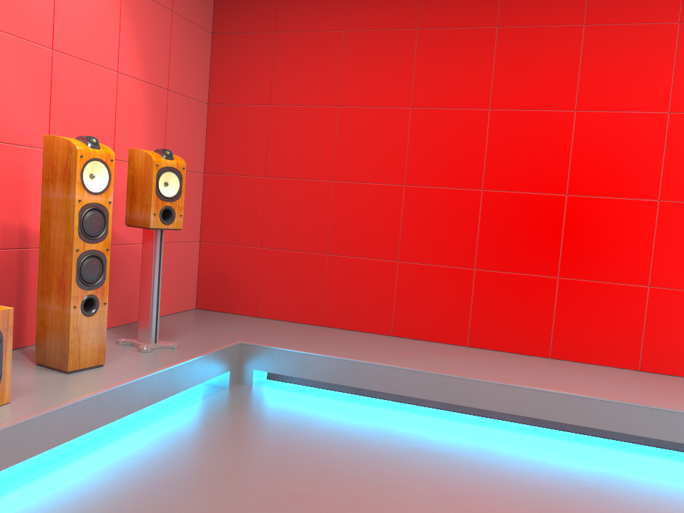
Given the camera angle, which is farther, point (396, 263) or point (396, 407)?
point (396, 263)

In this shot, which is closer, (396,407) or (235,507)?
(235,507)

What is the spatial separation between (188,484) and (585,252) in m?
2.64

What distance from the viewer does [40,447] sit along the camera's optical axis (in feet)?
7.45

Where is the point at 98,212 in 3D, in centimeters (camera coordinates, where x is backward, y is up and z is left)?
(-282, 20, 109)

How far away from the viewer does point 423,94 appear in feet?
13.4

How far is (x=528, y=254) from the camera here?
3.92 m

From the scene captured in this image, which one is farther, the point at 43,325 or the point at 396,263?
the point at 396,263

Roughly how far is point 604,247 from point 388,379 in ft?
5.03

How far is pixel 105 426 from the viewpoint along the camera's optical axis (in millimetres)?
2871

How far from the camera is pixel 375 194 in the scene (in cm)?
421

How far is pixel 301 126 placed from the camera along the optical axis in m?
4.36

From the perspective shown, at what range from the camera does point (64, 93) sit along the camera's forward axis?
3270 mm

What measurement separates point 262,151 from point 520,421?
2464mm

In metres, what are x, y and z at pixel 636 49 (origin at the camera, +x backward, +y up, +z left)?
(-3.68, 1.19, -1.69)

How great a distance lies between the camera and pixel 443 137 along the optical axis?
13.3ft

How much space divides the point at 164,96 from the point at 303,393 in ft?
6.86

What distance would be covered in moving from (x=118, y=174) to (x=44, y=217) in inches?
38.1

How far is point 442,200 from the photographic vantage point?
160 inches

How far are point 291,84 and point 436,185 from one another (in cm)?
124

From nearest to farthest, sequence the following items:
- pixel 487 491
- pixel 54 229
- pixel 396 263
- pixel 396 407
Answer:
pixel 487 491, pixel 54 229, pixel 396 407, pixel 396 263

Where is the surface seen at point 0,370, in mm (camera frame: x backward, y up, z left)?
(-2287, -413, 1242)

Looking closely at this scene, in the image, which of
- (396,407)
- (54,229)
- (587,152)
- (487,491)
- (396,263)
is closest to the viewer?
(487,491)
